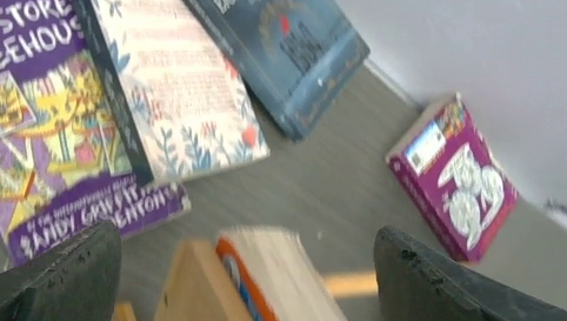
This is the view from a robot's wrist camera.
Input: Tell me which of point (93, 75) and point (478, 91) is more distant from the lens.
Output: point (478, 91)
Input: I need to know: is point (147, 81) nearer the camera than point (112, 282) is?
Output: Nope.
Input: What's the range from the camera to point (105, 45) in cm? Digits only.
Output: 35.3
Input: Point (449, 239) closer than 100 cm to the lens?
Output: Yep.
